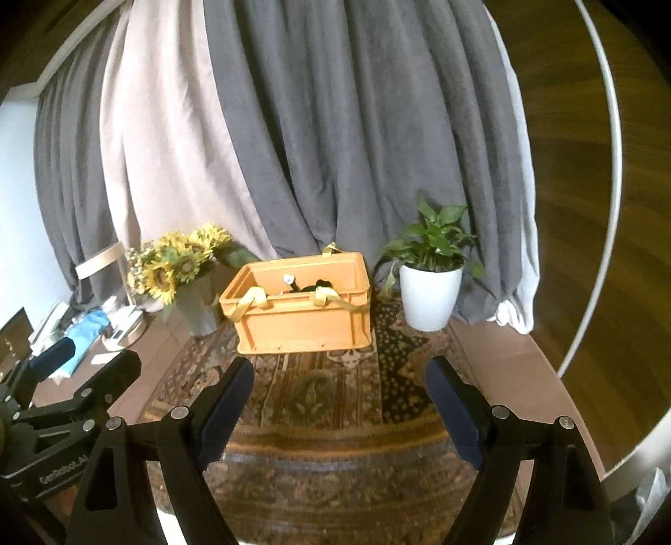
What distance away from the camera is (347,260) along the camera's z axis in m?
0.61

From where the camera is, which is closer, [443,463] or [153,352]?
[443,463]

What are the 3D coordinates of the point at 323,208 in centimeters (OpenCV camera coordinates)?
(-3.9, -19.3, 60.4)

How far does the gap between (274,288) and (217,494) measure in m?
0.49

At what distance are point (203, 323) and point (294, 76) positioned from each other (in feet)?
2.08

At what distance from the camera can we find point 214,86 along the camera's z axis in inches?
18.91

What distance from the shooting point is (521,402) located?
0.34 meters

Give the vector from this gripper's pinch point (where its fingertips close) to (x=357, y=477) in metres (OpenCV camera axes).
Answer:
(0.024, 0.224, 0.157)

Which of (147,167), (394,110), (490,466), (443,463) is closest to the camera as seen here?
(490,466)

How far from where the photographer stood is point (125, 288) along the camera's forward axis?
0.67 metres

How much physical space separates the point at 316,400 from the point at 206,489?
1.318 feet

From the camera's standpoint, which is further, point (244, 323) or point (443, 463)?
point (244, 323)

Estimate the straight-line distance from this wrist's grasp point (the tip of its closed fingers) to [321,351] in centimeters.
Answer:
41.6

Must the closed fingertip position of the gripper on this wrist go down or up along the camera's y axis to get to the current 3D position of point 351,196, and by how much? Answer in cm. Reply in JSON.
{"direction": "up", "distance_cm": 23.5}

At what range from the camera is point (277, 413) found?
0.39 meters

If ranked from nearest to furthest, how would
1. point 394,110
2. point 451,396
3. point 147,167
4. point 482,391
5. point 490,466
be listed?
point 490,466, point 451,396, point 482,391, point 394,110, point 147,167

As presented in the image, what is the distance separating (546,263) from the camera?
1.356 ft

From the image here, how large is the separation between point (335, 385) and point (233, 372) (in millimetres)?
384

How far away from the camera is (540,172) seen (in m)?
0.38

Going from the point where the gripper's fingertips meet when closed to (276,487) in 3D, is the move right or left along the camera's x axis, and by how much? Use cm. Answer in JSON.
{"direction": "left", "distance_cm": 9.0}

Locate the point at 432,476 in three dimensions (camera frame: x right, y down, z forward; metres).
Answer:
(0.128, 0.259, 0.269)

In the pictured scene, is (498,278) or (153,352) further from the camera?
(153,352)

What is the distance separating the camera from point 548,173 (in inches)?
13.87

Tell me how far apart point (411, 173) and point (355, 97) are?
0.674 feet

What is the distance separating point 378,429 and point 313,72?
2.439 ft

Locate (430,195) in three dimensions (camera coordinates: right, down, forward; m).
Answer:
(0.196, -0.199, 0.505)

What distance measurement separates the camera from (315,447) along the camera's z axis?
0.34m
